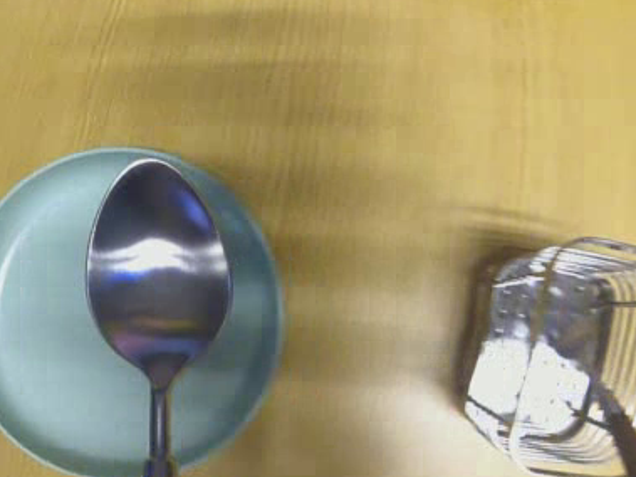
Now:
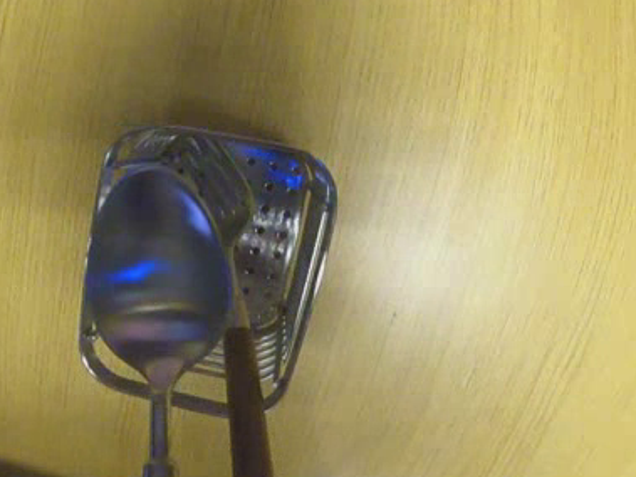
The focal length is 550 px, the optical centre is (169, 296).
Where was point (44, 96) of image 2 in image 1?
[361, 211]
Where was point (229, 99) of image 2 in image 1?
[528, 224]
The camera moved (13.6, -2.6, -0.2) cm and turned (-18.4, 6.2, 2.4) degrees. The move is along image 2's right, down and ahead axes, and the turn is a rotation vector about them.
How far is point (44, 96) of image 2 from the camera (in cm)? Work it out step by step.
Match in image 1: (361, 211)
Lens distortion: too large to triangulate
Depth by eye ≈ 26.6 cm
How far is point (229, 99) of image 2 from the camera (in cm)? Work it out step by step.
Match in image 1: (528, 224)
Lens distortion: too large to triangulate
Depth by eye ≈ 24.5 cm
